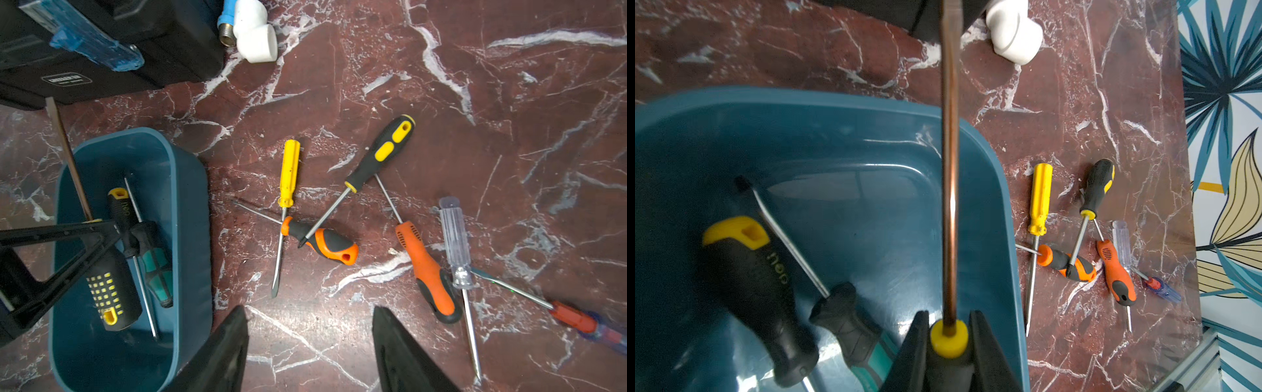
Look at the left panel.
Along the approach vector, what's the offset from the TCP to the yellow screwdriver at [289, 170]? About 16 cm along the axis.
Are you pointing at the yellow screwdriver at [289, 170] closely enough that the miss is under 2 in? Yes.
